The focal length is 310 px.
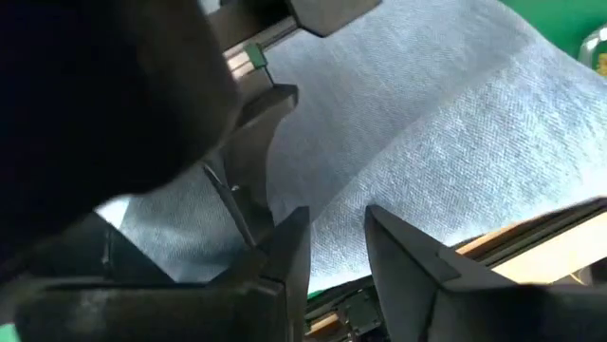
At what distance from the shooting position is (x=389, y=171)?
120mm

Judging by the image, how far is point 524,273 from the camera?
0.385 meters

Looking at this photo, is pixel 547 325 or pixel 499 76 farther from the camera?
pixel 499 76

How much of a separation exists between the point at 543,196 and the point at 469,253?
0.280 m

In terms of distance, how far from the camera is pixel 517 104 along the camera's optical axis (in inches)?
4.55

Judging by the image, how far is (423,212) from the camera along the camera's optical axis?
0.116m

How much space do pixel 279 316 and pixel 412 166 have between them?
0.259 feet

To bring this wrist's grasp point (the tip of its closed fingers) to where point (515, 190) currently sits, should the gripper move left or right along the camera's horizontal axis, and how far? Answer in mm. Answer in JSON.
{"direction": "right", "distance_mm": 68}

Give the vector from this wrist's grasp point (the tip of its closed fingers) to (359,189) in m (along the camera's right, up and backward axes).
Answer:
(0.012, 0.012, -0.011)

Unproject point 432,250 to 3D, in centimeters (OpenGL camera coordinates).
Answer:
(3.1, -1.9, -7.4)

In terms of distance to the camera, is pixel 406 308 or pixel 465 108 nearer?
pixel 406 308

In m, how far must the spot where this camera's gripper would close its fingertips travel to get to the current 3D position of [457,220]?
0.048

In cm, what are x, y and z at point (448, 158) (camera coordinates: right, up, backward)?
(5.5, 0.5, -11.7)

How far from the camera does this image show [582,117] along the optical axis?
4.26 inches

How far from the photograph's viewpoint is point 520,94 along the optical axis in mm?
117

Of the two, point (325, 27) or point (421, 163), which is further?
point (421, 163)

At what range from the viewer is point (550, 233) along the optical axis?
0.360m

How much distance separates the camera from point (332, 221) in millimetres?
118

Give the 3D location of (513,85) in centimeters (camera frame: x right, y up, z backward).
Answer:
(8.2, 3.4, -11.9)

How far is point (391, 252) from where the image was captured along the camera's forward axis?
8.1 centimetres

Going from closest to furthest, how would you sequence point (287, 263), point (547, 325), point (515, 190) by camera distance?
point (547, 325) < point (287, 263) < point (515, 190)

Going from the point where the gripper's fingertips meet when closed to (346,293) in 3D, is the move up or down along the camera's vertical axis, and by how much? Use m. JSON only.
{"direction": "down", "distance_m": 0.113}

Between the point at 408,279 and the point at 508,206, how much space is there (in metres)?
0.070

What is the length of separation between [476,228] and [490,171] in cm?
2.2

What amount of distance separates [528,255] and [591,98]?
33.8 cm

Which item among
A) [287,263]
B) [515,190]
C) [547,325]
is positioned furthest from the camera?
[515,190]

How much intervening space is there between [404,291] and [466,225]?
5.7 cm
